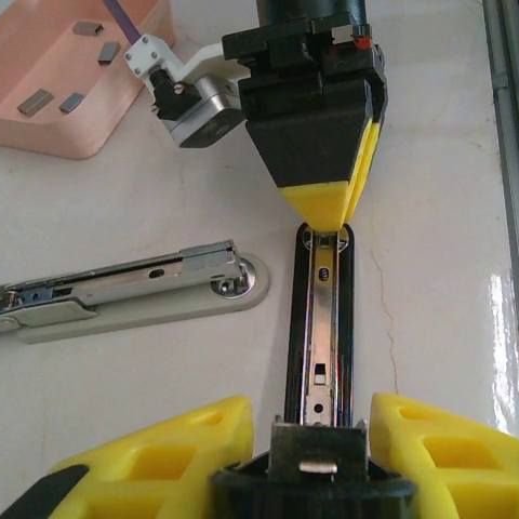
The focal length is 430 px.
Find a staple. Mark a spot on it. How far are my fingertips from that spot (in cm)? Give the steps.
Where the fingertips would meet: at (310, 417), depth ≈ 9.4 cm
Staple: at (41, 97), depth ≈ 35.5 cm
Ahead = object depth − fingertip depth = 35.5 − 9.4 = 26.1 cm
Right of the fingertips ≈ -22.2 cm
Down from the fingertips ≈ -17.1 cm
Distance = √(ahead² + right² + down²) = √(26.1² + (-22.2)² + (-17.1)²) = 38.3 cm
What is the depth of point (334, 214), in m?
0.220
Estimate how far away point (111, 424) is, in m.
0.229
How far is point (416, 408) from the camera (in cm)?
8.3
